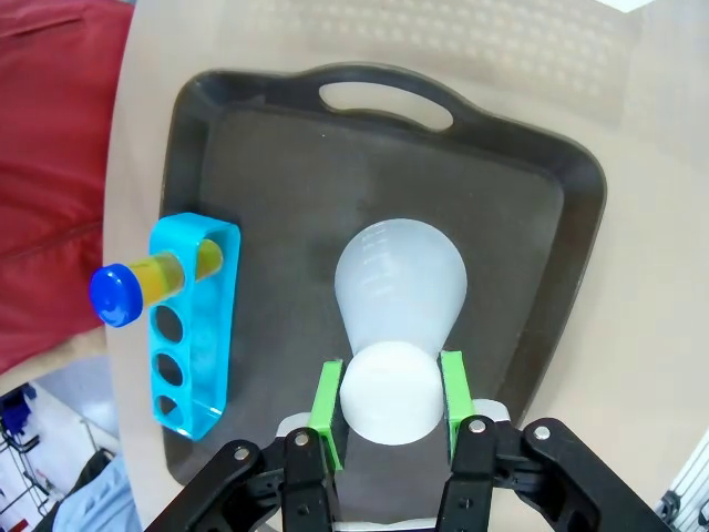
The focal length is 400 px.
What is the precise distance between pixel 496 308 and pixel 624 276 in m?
0.10

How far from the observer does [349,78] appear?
0.21 m

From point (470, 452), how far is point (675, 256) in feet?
0.81

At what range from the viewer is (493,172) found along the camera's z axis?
238 mm

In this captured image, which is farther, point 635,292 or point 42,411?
point 42,411

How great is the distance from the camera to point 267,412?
0.33m

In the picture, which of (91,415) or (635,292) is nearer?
(635,292)

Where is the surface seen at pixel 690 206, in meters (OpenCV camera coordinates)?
(0.237, -0.047, 0.213)

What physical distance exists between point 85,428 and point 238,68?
8.120 ft

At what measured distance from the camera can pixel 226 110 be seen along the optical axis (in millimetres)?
262

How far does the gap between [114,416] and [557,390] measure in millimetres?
2176

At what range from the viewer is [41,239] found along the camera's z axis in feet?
0.92

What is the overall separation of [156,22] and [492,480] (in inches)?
14.41

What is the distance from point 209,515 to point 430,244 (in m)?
0.18

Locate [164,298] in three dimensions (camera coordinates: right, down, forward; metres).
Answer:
(-0.117, 0.016, 0.224)

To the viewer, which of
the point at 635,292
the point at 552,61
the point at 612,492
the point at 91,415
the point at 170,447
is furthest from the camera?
the point at 91,415

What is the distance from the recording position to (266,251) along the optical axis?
28.4 centimetres

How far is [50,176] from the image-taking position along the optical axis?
0.875 ft

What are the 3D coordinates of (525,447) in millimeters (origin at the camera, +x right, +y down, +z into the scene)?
(44, 45, 92)

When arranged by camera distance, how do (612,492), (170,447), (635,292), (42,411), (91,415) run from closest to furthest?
(612,492)
(635,292)
(170,447)
(91,415)
(42,411)

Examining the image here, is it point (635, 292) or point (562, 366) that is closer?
point (635, 292)

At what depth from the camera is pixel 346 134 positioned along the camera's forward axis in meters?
0.25

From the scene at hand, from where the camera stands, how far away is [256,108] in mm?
258
